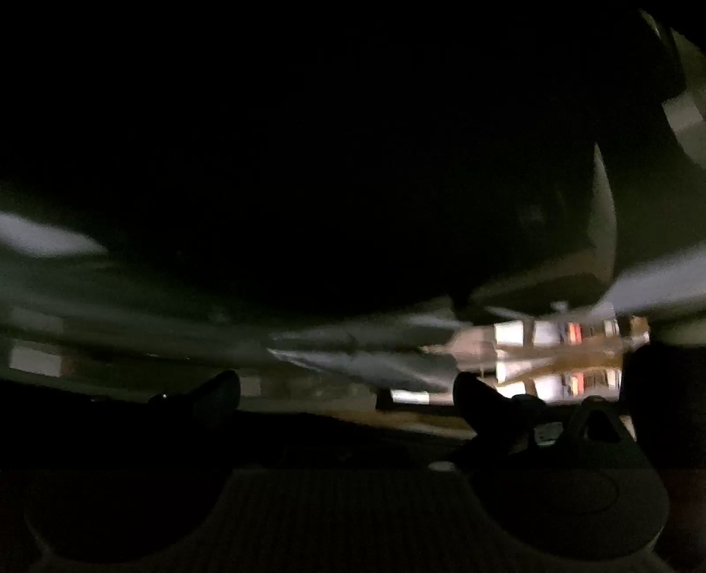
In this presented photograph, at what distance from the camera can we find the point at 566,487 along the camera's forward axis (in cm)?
4.4

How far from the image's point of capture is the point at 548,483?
4.6 cm
